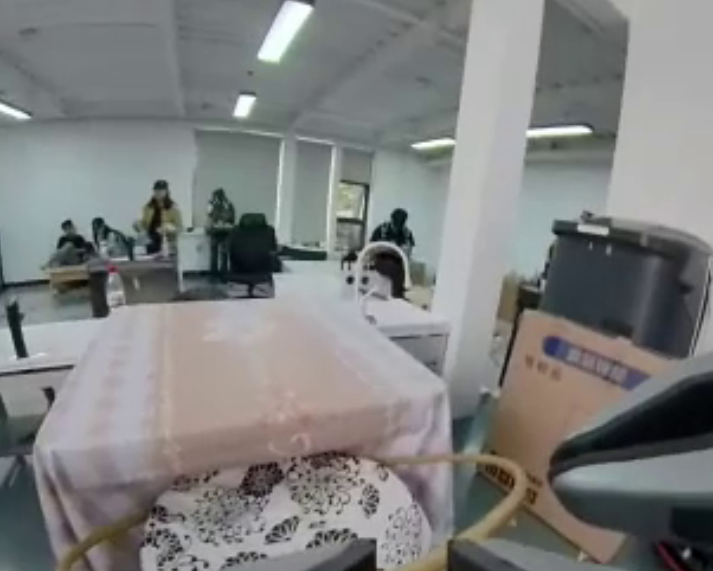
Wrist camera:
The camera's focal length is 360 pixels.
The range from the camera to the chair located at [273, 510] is 0.5 meters.
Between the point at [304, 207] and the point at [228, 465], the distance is 5.8 meters.
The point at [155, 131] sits 5.0 meters from the camera.
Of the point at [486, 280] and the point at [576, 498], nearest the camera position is the point at [576, 498].
